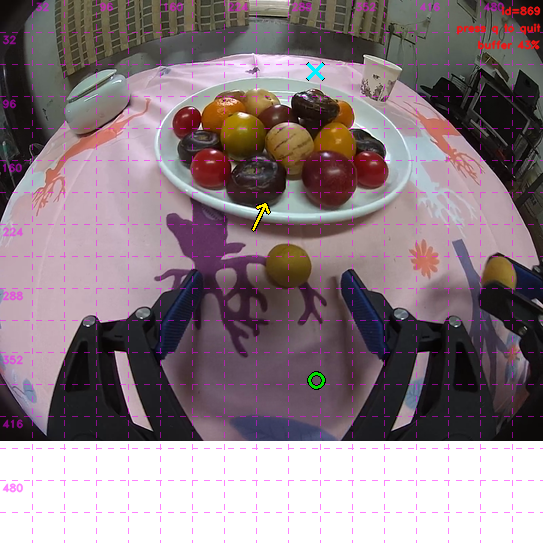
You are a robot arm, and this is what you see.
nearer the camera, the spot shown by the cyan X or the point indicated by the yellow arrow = point indicated by the yellow arrow
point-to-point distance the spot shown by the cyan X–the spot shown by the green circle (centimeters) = 48.4
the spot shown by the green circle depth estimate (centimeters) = 9.1
